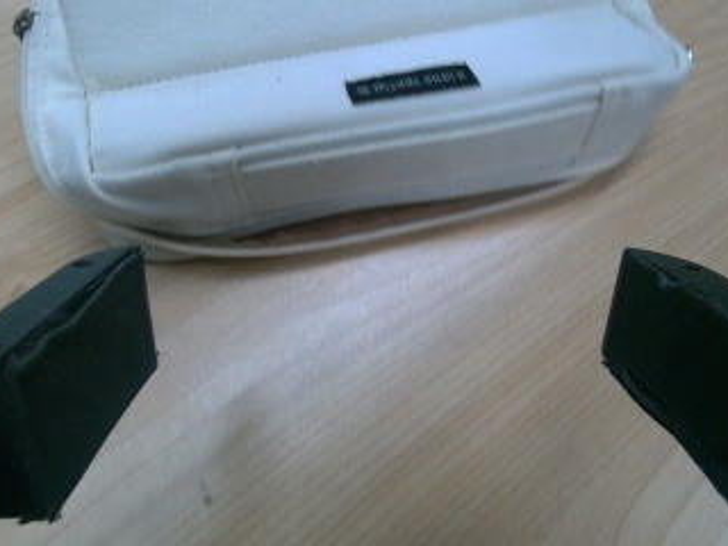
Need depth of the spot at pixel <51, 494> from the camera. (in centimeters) About 6.5 cm.
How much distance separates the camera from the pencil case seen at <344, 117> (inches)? About 5.6 in.
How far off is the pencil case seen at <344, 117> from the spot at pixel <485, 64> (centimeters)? About 4.9 cm.
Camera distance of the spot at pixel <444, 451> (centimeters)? About 14.9 cm.
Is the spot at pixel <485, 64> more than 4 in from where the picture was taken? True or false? True.
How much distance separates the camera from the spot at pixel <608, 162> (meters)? About 0.183 m.
